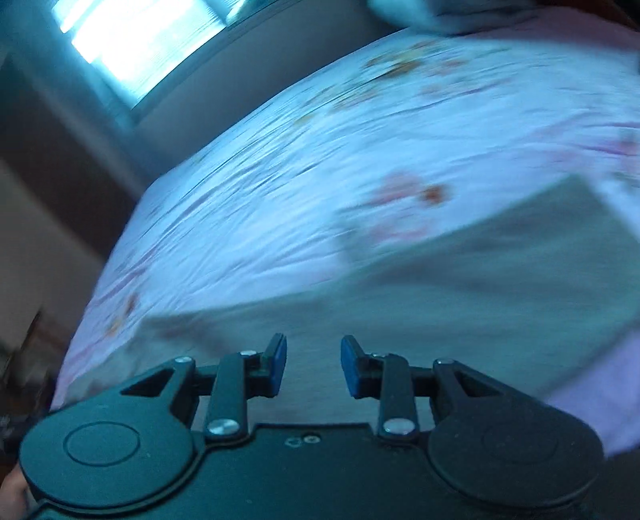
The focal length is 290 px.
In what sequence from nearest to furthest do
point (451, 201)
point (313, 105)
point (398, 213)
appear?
1. point (451, 201)
2. point (398, 213)
3. point (313, 105)

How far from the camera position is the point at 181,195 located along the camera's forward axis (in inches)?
34.75

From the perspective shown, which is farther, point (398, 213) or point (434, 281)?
point (398, 213)

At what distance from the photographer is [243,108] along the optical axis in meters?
1.567

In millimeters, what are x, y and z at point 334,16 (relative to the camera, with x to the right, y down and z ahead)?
(119, -1443, 1227)

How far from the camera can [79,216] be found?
1.929 meters

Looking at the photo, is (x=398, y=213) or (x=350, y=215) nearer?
(x=398, y=213)

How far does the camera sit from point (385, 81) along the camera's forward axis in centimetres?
56.1

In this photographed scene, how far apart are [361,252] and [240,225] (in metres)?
0.255

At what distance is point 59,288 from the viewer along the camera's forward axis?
181.9 cm

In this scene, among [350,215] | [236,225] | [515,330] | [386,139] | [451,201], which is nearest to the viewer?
[515,330]

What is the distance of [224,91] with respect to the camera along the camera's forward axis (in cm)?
148.3

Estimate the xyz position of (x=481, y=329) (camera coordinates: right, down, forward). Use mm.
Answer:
(113, 40, 175)

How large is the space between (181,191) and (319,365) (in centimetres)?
89.6

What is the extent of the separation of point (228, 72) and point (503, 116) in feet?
5.412

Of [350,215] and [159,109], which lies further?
[159,109]

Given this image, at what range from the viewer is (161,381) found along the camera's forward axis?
0.079 m

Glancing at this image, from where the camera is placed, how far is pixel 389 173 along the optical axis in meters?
0.342

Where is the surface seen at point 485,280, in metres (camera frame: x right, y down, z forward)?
(0.126, 0.007, 0.193)

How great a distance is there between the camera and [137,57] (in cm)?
133.1

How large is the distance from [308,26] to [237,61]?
1.497 feet

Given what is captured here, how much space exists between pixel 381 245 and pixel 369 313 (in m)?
0.074

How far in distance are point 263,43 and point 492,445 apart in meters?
1.869
